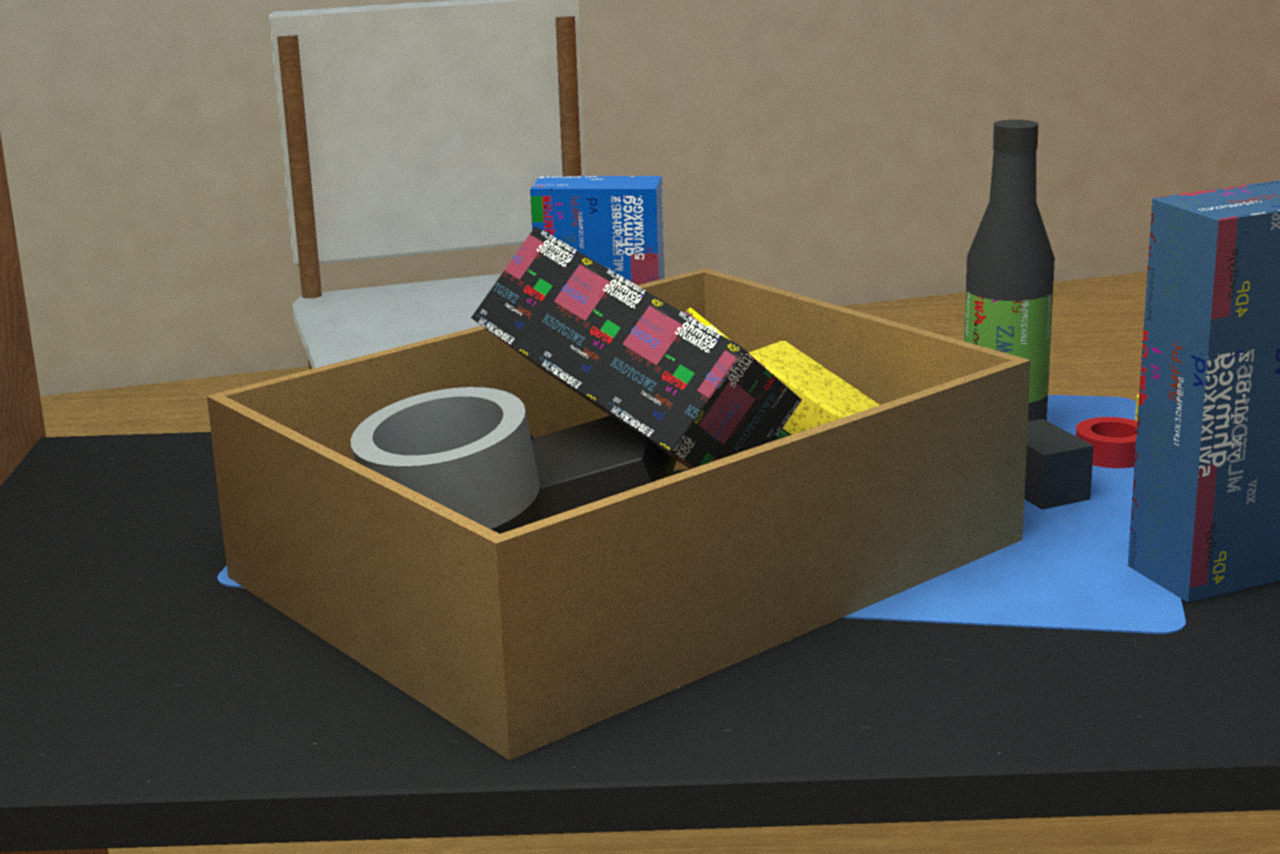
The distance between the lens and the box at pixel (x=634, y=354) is one hundred eight centimetres.
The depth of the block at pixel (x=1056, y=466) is one hundred twenty-two centimetres.
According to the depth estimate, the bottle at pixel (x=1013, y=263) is one hundred twenty-six centimetres from the camera.
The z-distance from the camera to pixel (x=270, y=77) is three hundred fifty-seven centimetres.
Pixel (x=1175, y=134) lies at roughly four hundred fifteen centimetres from the camera.
